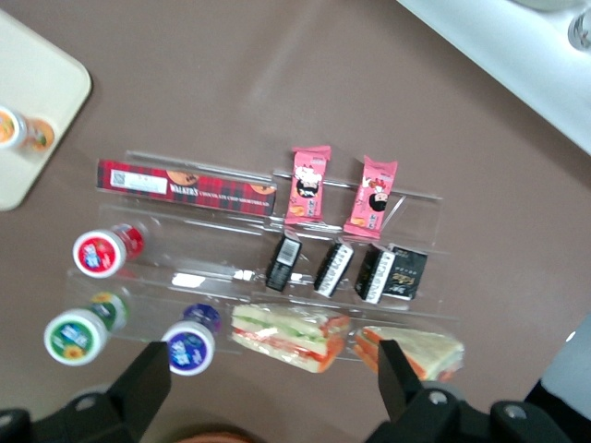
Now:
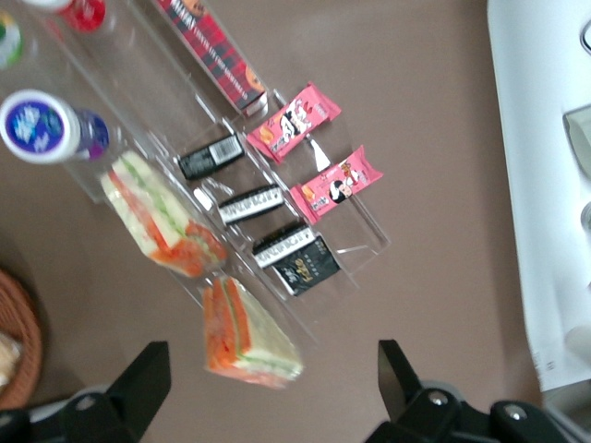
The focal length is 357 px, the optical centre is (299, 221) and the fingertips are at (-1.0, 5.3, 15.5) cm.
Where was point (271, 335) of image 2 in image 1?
[425, 345]
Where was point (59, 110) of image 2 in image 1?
[189, 330]
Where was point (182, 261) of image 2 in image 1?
[333, 352]
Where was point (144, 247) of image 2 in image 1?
[309, 368]
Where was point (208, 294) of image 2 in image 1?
[359, 350]
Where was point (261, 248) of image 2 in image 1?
[365, 291]
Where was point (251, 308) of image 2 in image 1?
[397, 340]
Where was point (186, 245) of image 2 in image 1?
[330, 343]
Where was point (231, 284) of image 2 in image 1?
[369, 332]
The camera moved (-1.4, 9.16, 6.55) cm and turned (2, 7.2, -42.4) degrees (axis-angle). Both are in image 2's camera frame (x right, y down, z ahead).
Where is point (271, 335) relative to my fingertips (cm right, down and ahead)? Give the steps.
In image 1: (425, 345)
Lens distortion: small
With the camera's turn undone = (425, 345) rotated by (-2, -7.2, 42.4) degrees = (263, 393)
Parallax in y = 393 - 335 = 58 px
Pixels from centre = 393 - 221 = 172 px
Depth = (focal length * move down - pixels from centre * move ahead) / parallax = (357 * 9.16 - 172 * 6.55) / 58 = (3270.12 - 1126.6) / 58 = 2143.52 / 58 = 37.0 cm
Right of the camera = (x - centre x) * depth / focal length = (271 - 299) * 37.0 / 357 = -2.9 cm
Down from the camera = (y - centre y) * depth / focal length = (335 - 221) * 37.0 / 357 = 11.8 cm
Offset = (right, down, depth) - fingertips = (-2.9, 11.8, 37.0) - (-1.0, 5.3, 15.5) = (-1.9, 6.5, 21.5) cm
If I closed now, would that point be between the fingertips? no
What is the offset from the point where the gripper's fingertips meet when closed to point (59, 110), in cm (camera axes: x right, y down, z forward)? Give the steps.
In image 1: (189, 330)
Lens distortion: small
With the camera's turn undone = (189, 330) rotated by (-2, -7.2, 42.4) degrees = (87, 223)
Parallax in y = 223 - 110 = 113 px
Pixels from centre = 223 - 221 = 2 px
Depth = (focal length * move down - pixels from centre * move ahead) / parallax = (357 * 9.16 - 2 * 6.55) / 113 = (3270.12 - 13.1) / 113 = 3257.02 / 113 = 28.8 cm
Right of the camera ~ -19.6 cm
Down from the camera ~ -9.1 cm
Offset = (right, down, depth) - fingertips = (-19.6, -9.1, 28.8) - (-1.0, 5.3, 15.5) = (-18.6, -14.4, 13.3) cm
If I closed now, would that point be between the fingertips? no
